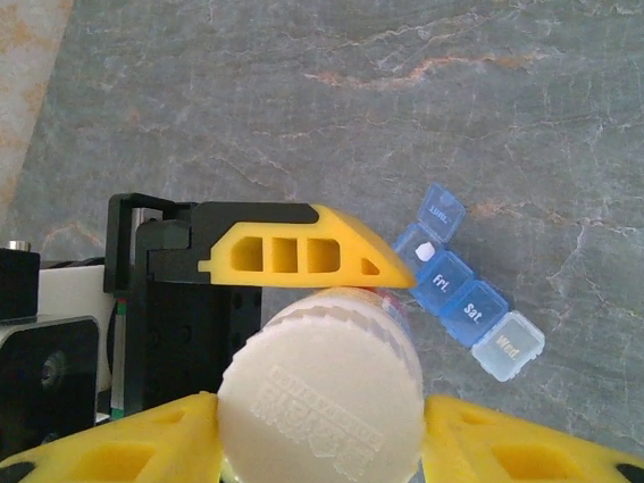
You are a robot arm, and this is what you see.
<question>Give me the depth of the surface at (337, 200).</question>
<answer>35.9cm</answer>
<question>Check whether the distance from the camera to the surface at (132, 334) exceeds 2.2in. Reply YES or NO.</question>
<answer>YES</answer>
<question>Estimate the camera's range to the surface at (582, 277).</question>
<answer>27.6cm</answer>
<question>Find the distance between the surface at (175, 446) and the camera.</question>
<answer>6.7cm</answer>
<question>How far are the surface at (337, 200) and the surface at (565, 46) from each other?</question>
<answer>18.6cm</answer>
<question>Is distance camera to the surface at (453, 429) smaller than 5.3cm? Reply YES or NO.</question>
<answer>NO</answer>
